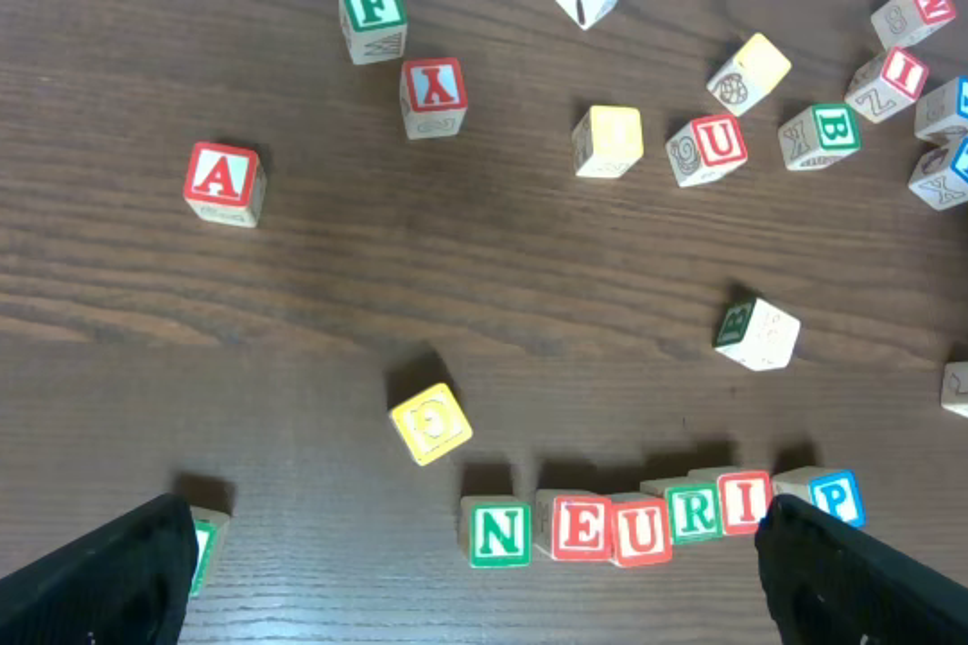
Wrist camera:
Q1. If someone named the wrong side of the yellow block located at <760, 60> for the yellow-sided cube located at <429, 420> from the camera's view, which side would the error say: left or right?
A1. right

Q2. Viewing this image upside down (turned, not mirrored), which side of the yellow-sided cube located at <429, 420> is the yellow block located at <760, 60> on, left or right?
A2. left

